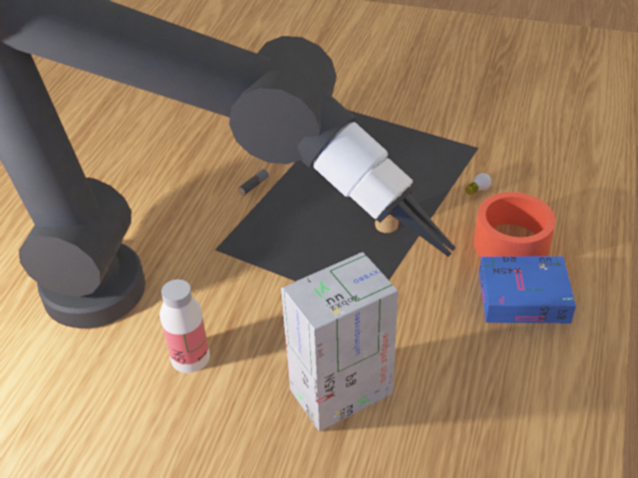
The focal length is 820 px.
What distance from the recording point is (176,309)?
0.86 m

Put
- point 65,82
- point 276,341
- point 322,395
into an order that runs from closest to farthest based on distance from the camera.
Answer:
point 322,395, point 276,341, point 65,82

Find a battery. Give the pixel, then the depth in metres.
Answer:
[253,182], 1.148 metres

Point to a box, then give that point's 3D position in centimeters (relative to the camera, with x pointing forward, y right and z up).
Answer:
[525, 290], at (95.9, 24.1, -6.0)

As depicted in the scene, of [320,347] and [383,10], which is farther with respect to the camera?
[383,10]

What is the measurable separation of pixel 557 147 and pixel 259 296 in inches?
20.02

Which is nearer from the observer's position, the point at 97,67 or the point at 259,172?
the point at 97,67

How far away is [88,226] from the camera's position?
2.988 feet

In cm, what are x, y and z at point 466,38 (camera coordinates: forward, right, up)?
(143.9, 25.7, 35.1)

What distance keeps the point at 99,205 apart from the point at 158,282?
0.14 m

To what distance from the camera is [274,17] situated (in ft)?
4.96

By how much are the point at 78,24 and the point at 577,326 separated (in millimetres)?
635

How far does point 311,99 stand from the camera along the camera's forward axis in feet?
2.72

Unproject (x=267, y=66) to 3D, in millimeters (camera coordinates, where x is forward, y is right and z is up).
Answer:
(840, -52, 177)

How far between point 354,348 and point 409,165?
0.45 meters

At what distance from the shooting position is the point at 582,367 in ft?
3.00

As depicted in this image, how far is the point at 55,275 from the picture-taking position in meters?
0.93

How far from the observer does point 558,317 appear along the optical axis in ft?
3.13

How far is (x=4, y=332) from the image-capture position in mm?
977

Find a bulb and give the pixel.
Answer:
[478, 183]
